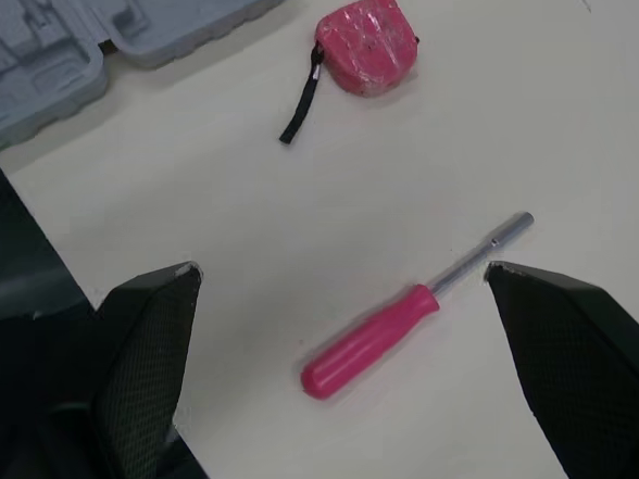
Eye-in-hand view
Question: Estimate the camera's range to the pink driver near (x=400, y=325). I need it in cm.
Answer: 23.1 cm or so.

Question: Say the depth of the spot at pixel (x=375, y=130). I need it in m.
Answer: Close to 0.259 m.

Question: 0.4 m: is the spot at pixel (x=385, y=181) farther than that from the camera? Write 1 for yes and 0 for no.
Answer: 0

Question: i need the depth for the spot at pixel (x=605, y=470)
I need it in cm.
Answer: Its depth is about 6.6 cm.

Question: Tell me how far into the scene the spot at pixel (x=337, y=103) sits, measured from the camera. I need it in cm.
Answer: 25.7 cm or so.

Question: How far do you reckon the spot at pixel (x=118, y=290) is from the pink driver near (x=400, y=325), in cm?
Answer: Around 17.9 cm.

